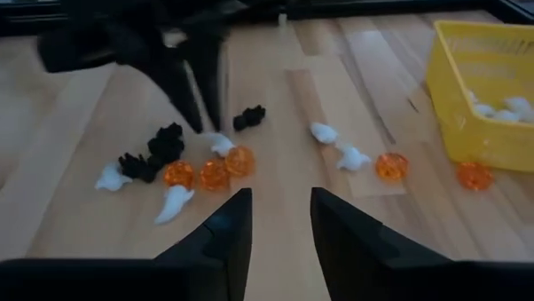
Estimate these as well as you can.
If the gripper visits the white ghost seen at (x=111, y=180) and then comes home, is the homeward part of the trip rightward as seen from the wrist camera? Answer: yes
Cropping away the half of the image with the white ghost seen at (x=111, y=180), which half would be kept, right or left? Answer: right
